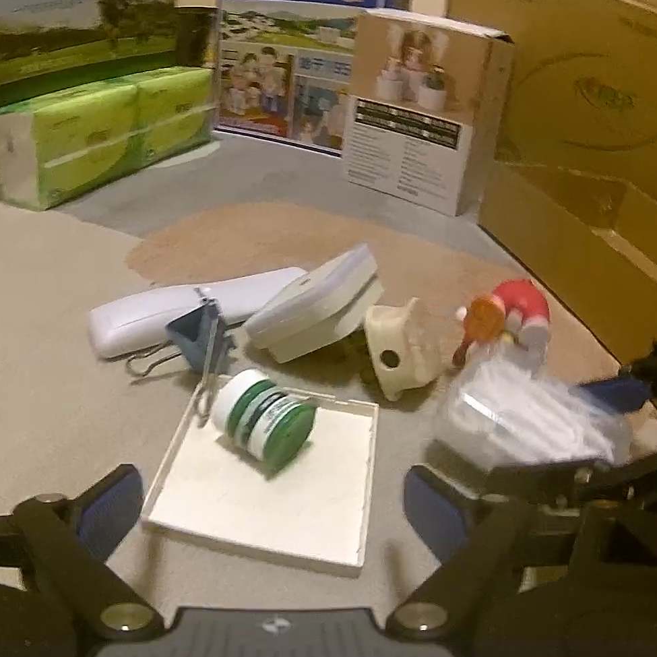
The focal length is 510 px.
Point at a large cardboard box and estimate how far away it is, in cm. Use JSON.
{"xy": [619, 91], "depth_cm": 39.4}
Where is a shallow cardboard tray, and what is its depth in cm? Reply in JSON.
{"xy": [308, 514], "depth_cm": 19.5}
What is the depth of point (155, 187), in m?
0.45
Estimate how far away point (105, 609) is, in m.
0.06
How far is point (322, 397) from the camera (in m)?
0.24
